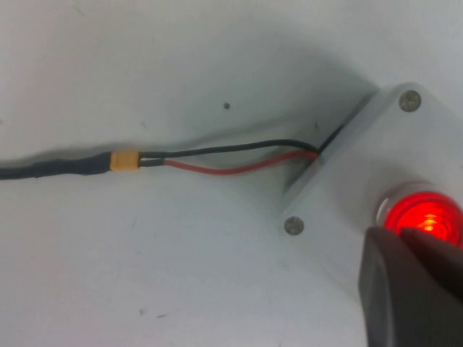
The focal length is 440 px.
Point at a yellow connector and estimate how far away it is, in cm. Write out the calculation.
Location: (125, 160)
Opposite edges: (111, 160), (138, 160)
Apparent size = 138 - 111 = 27 px
Real size ~ 1.6 cm
Depth = focal length * real size / apparent size = 440 * 1.6 / 27 = 26.1 cm
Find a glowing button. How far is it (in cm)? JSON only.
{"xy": [427, 215], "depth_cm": 14.7}
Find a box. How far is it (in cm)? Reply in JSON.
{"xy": [362, 181], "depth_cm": 16.1}
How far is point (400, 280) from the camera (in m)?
0.069
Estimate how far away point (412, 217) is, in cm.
14.7
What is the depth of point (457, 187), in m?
0.155
